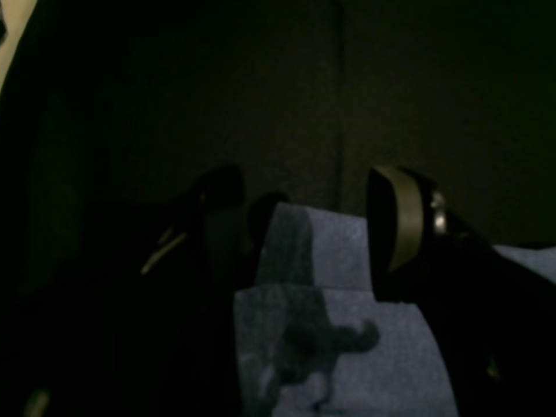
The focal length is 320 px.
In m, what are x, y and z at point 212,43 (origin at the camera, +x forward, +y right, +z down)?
(0.247, -0.049, -0.126)

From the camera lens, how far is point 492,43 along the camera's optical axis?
0.268 meters

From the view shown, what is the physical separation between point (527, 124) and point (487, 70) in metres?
0.059

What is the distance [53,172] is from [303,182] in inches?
6.01

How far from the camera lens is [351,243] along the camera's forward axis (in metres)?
0.179

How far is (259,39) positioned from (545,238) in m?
0.263

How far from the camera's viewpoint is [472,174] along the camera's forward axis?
0.221 metres

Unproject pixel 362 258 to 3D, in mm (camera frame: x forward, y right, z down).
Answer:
(178, 49, 29)

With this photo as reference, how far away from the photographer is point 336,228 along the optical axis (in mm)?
181

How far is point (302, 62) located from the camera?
0.246 meters

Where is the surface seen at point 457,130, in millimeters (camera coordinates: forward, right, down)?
(234, 141, -62)

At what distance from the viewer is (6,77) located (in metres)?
0.223

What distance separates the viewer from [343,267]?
0.579 feet

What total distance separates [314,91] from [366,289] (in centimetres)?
15.0

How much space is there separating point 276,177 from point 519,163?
0.191 m

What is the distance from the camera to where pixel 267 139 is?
22.2 centimetres

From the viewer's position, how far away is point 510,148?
23.1cm
